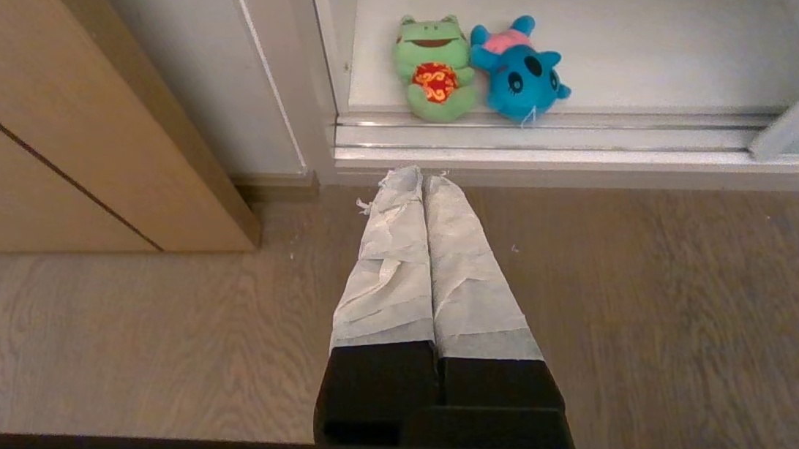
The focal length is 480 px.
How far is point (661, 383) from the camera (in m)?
0.663
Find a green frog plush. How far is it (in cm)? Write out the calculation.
Location: (432, 49)
Opposite edges: (425, 21), (445, 122)
Size in the image = sqrt((445 - 425)^2 + (122 - 21)^2) = 103 px
Actual size ≈ 16.8 cm
Depth = focal length * actual size / size in the image = 480 * 16.8 / 103 = 78.3 cm
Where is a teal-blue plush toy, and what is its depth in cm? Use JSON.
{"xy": [527, 89], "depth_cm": 69.5}
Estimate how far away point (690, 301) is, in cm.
71.0
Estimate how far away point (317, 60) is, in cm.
61.8
